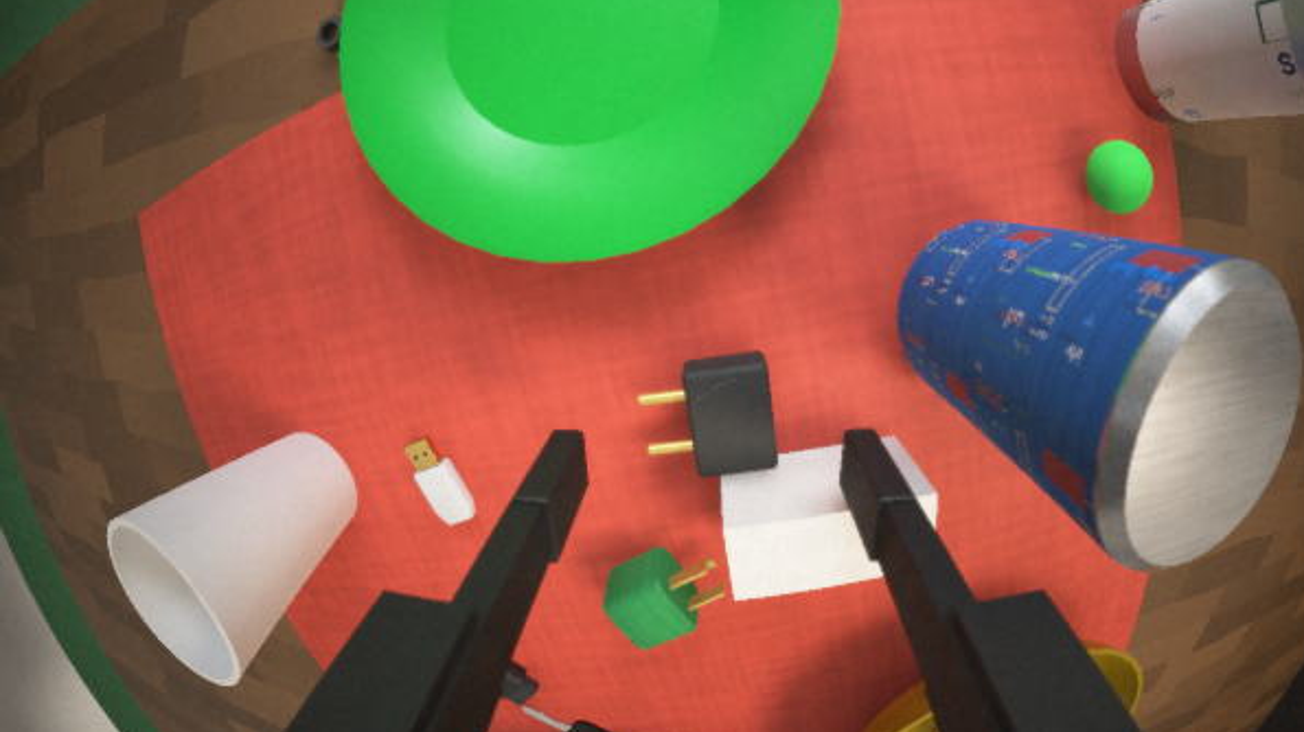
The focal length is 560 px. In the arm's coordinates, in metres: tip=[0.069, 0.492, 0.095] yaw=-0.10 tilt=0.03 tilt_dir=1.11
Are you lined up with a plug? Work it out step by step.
Plug: pixel (724, 415)
Spot straight below the gripper: (712, 421)
Offset right in the picture ≈ 0.004 m
Offset up in the picture ≈ 0.002 m
Picture right, in the arm's axes = (cos(yaw), sin(yaw)) = (cos(-0.10), sin(-0.10)) = (0.995, -0.100)
Picture up, in the arm's axes = (-sin(yaw), cos(yaw)) = (0.100, 0.995)
Move = offset right × picture right + offset up × picture up = 0.004 × (0.995, -0.100) + 0.002 × (0.100, 0.995) = (0.004, 0.002) m
Goal = tip + move = (0.069, 0.492) + (0.004, 0.002) = (0.073, 0.494) m
Length of the move = √(0.004² + 0.002²) = 0.004 m
Lined up (within 0.02 m)? 0.004 < 0.02, so yes
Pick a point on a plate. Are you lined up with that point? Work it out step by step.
Plate: pixel (588, 27)
Spot straight below the gripper: (712, 421)
Offset right in the picture ≈ -0.040 m
Offset up in the picture ≈ 0.133 m
Picture right, in the arm's axes = (cos(yaw), sin(yaw)) = (cos(-0.10), sin(-0.10)) = (0.995, -0.100)
Picture up, in the arm's axes = (-sin(yaw), cos(yaw)) = (0.100, 0.995)
Move = offset right × picture right + offset up × picture up = -0.040 × (0.995, -0.100) + 0.133 × (0.100, 0.995) = (-0.027, 0.136) m
Goal = tip + move = (0.069, 0.492) + (-0.027, 0.136) = (0.042, 0.628) m
Length of the move = √((-0.027)² + 0.136²) = 0.139 m
Lined up (within 0.02 m)? 0.139 ≥ 0.02, so no
